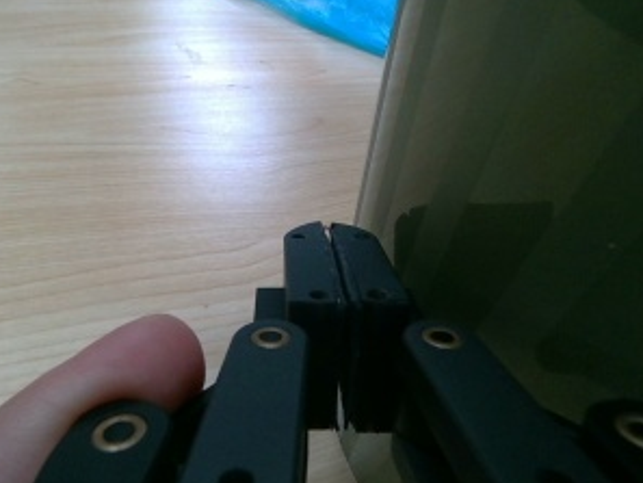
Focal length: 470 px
### How far back from the lens is the spot at pixel <102, 111>?
[A] 375 millimeters [B] 531 millimeters [C] 753 millimeters [D] 264 millimeters
D

### How much distance separates the camera from the spot at pixel <347, 291>?
[A] 86 millimeters [B] 44 millimeters
A

### How far away from the viewer does the spot at pixel <98, 371> sit?
[A] 97 millimeters [B] 63 millimeters
B

### How far away from the viewer does the spot at pixel <315, 70> sit?
[A] 161 millimeters [B] 730 millimeters [C] 342 millimeters
C

### Work out which of the spot at pixel <548, 226> and the spot at pixel <152, 55> is closer to the camera.
[A] the spot at pixel <152, 55> [B] the spot at pixel <548, 226>
B

